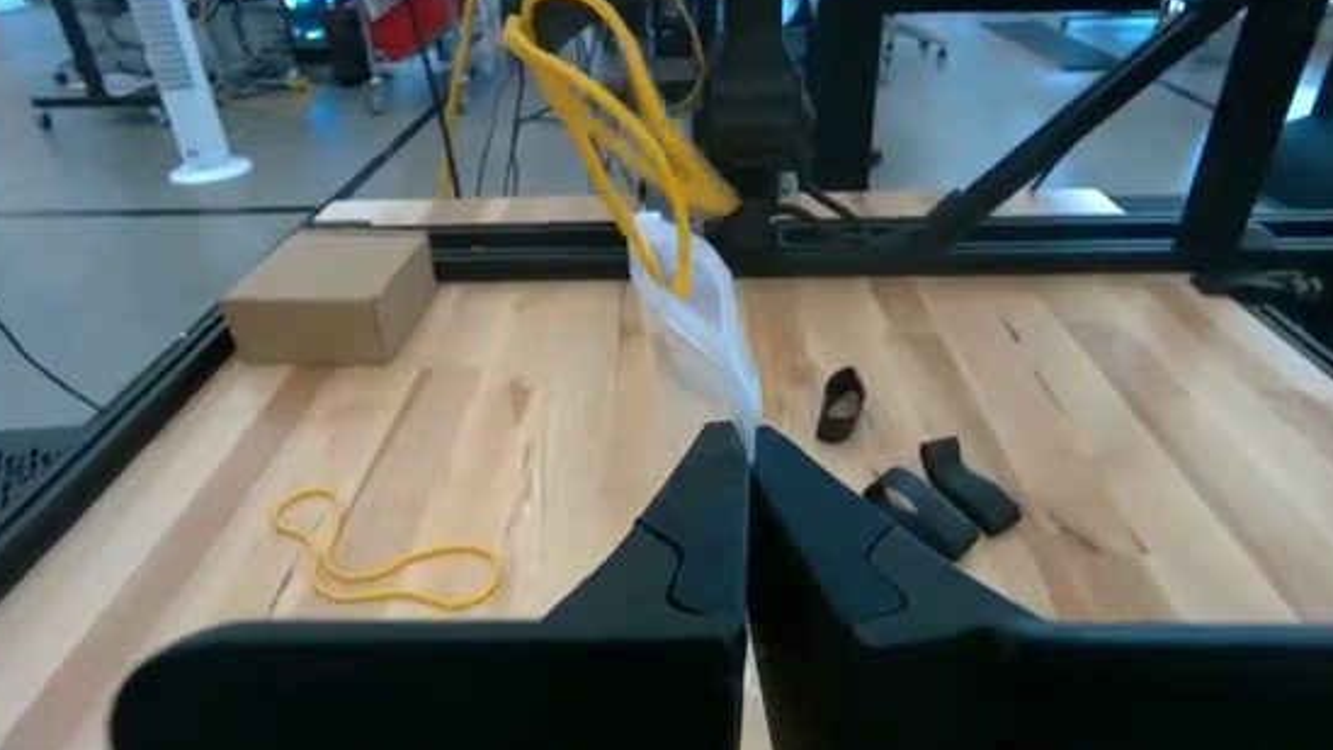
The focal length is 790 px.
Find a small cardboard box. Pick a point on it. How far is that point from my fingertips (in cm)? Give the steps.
Where the fingertips would meet: pixel (744, 467), depth ≈ 11.0 cm
Small cardboard box: pixel (329, 307), depth ≈ 50.4 cm
Forward = object depth - fingertip depth = 50.4 - 11.0 = 39.4 cm
Right of the fingertips ≈ -23.1 cm
Down from the fingertips ≈ -3.4 cm
Total distance = sqrt(forward^2 + right^2 + down^2) = sqrt(39.4^2 + (-23.1)^2 + (-3.4)^2) = 45.8 cm
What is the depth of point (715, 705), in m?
0.04
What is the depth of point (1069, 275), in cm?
61.7
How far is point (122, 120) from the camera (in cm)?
391.0
